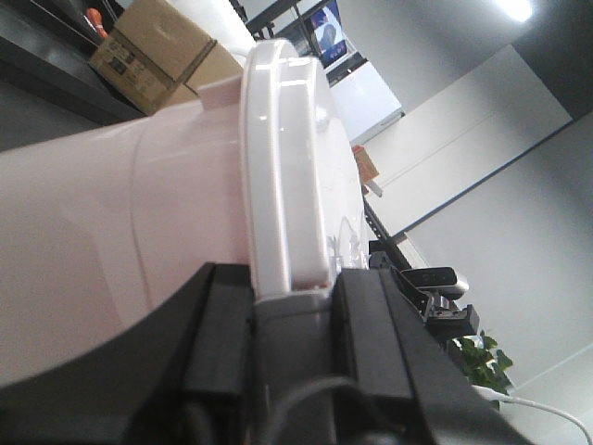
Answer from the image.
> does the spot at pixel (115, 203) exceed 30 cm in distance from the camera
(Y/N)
N
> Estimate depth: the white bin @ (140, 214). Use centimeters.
Somewhere near 13.5 cm.
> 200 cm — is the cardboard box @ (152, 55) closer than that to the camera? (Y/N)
Y
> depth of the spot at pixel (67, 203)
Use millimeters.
142 mm.
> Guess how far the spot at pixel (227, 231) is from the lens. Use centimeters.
13.1 cm, roughly.
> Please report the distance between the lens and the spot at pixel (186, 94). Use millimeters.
1099 mm.
